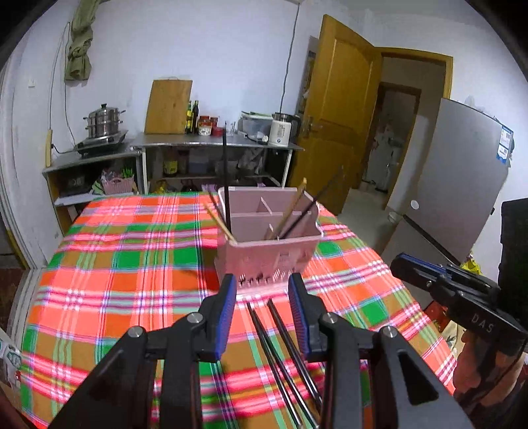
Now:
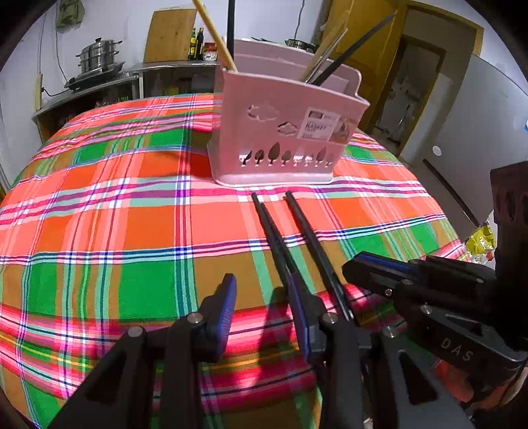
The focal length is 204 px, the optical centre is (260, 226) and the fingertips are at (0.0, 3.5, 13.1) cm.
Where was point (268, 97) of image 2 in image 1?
[254, 253]
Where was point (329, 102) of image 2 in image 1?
[292, 247]
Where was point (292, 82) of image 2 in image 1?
[268, 243]
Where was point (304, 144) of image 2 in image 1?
[279, 268]
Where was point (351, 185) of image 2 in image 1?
[315, 284]
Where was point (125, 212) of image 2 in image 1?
[171, 316]
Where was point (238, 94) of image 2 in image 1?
[236, 254]
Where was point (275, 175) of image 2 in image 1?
[261, 288]
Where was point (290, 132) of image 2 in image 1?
[268, 266]
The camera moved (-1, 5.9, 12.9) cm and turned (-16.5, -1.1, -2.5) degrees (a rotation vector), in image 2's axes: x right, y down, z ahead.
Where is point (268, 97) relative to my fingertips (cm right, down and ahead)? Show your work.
Same point in image 1: (254, 253)
Lens distortion: too large to triangulate
Estimated depth: about 13.4 cm
Right of the camera: about 0.6 cm
Down from the camera: about -9.9 cm
From the fingertips = (right, down, depth) - fingertips = (0.6, -9.9, 13.4) - (0.0, 3.5, 13.1) = (0.6, -13.4, 0.3) cm
Between the fingers? no
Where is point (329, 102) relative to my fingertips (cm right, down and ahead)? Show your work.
Same point in image 1: (292, 247)
Lens distortion: too large to triangulate
Estimated depth: about 14.6 cm
Right of the camera: about 6.0 cm
Down from the camera: about -10.9 cm
From the fingertips = (right, down, depth) - fingertips = (6.0, -10.9, 14.6) - (0.0, 3.5, 13.1) = (6.0, -14.4, 1.5) cm
Between the fingers? no
